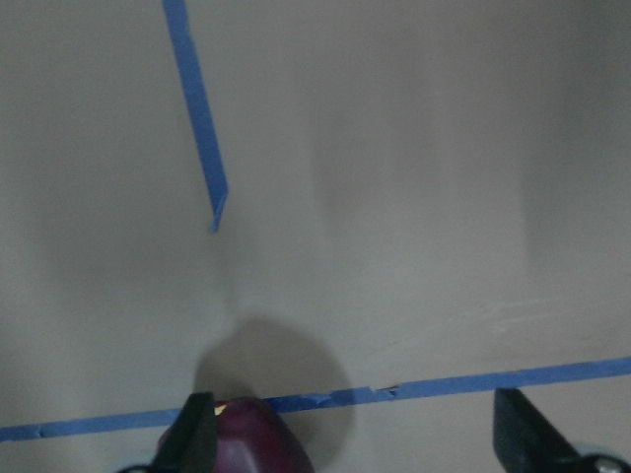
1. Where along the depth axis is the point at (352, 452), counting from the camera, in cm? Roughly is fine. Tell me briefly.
Estimated at 25 centimeters.
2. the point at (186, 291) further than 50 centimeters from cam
No
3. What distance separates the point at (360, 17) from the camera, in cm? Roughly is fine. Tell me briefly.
19 centimeters.
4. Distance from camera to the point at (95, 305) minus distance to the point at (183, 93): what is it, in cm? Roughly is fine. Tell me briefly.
About 3 centimeters further away.
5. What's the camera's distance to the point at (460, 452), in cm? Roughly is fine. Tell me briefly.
24 centimeters, roughly.
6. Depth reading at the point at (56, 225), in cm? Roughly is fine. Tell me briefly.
22 centimeters or so.
